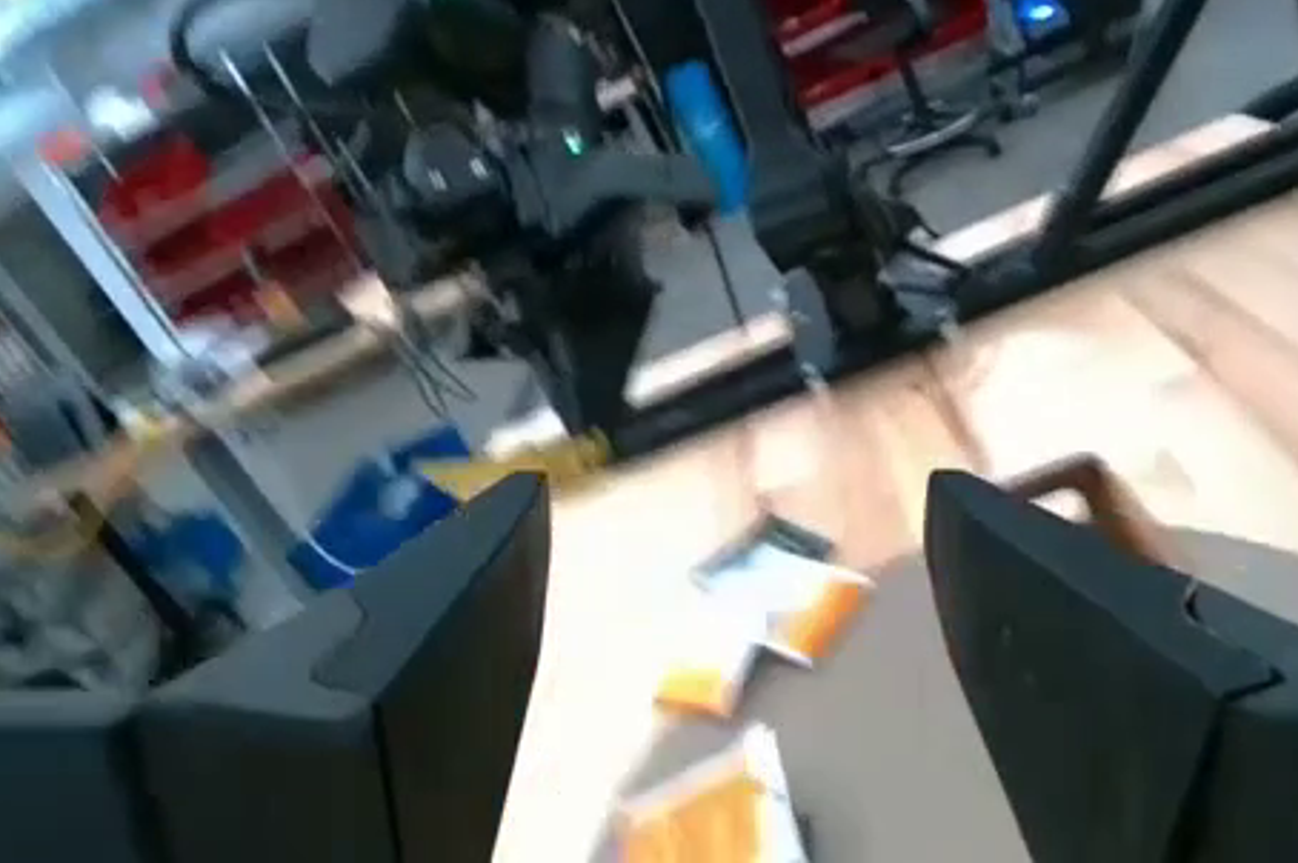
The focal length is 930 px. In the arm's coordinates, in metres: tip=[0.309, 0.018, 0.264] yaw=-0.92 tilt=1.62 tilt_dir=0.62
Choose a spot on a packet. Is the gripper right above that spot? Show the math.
Packet: pixel (713, 818)
Spot straight below the gripper: below the image
Offset right in the image ≈ -0.104 m
Offset up in the image ≈ 0.221 m
Image right, in the arm's axes = (cos(yaw), sin(yaw)) = (cos(-0.92), sin(-0.92)) = (0.606, -0.796)
Image up, in the arm's axes = (-sin(yaw), cos(yaw)) = (0.796, 0.606)
Move = offset right × image right + offset up × image up = -0.104 × (0.606, -0.796) + 0.221 × (0.796, 0.606) = (0.113, 0.217) m
Target = tip + move = (0.309, 0.018) + (0.113, 0.217) = (0.422, 0.235) m
Distance to move = √(0.113² + 0.217²) = 0.245 m
Lined up (within 0.02 m)? 0.245 ≥ 0.02, so no
